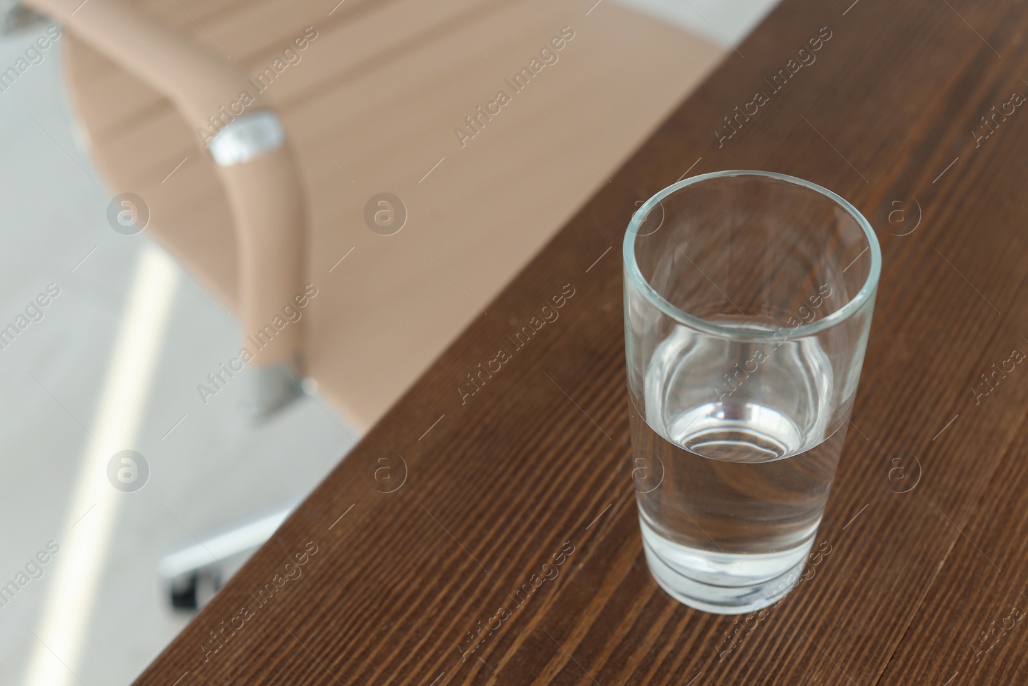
<question>How far back from the lens is the glass rim near (739, 329)? (in centimetres)</question>
<answer>41.7 centimeters</answer>
<question>How far back from the lens is the clear glass tumbler near (741, 375)? (in centimetres)</question>
<answer>47.7 centimeters</answer>
<question>How far back from the lens is the point at (808, 574)? (in centimetres)</question>
<answer>51.8 centimeters</answer>
